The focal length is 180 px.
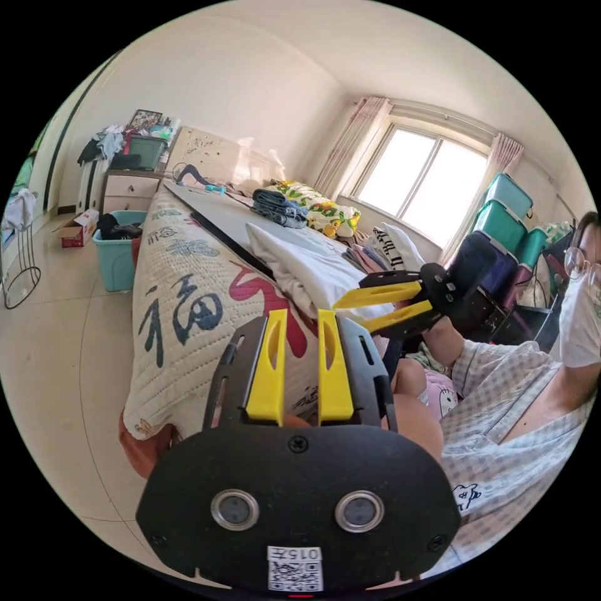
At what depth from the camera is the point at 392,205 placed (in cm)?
223.3

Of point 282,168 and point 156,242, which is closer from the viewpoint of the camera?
point 156,242

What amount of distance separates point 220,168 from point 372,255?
2.449 metres

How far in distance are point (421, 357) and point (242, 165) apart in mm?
3223

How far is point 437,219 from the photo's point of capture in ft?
6.003

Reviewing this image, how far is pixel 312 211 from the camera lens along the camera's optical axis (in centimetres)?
183.3

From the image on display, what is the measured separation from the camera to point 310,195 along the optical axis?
194.2cm

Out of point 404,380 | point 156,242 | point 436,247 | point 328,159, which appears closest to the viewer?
point 156,242

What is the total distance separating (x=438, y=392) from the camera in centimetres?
68.1

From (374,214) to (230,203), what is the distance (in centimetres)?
201.5

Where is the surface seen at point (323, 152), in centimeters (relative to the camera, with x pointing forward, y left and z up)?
(243.8, -37.8, 275.5)

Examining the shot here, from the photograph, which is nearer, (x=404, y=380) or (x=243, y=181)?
(x=404, y=380)

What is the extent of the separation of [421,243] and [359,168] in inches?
63.29

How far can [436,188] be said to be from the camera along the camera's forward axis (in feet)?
5.743

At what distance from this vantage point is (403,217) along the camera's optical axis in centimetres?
215.9

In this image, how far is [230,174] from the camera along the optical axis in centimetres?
202.1

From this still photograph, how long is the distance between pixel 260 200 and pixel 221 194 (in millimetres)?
773

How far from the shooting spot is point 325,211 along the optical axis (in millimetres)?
1813

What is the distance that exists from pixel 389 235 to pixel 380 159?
2619 millimetres

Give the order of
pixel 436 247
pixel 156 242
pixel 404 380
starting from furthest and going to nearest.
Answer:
pixel 436 247
pixel 404 380
pixel 156 242

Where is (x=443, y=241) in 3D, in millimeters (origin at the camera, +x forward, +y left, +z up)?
(1814, -1882, 851)

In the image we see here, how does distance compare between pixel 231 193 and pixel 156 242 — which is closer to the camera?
pixel 156 242

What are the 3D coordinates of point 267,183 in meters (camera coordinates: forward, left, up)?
(2.486, 0.601, 2.044)
